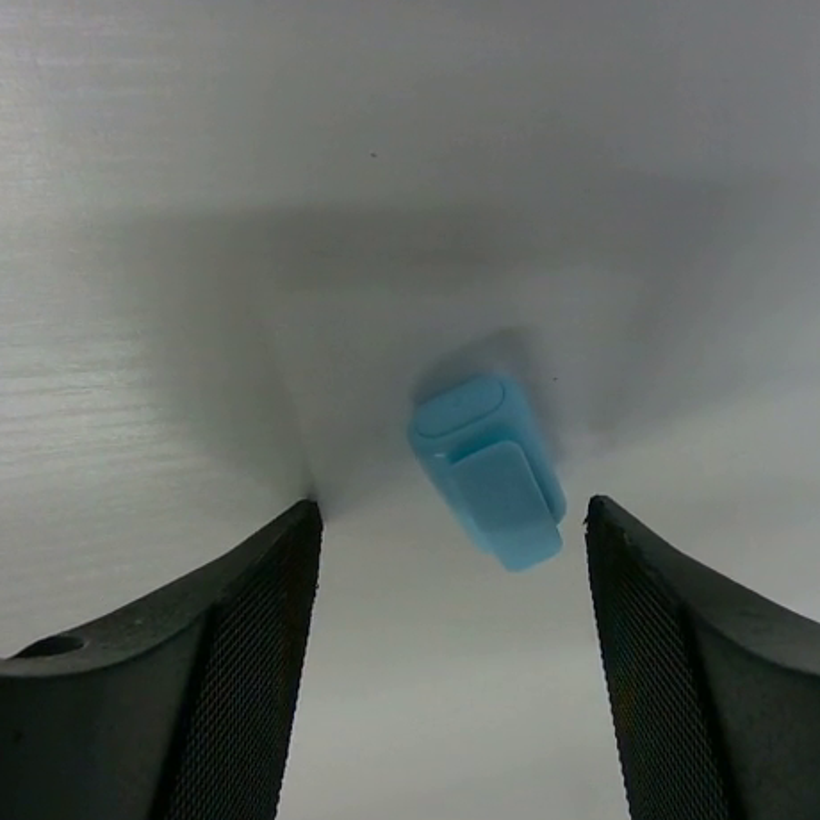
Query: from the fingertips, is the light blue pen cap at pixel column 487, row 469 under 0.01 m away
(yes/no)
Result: no
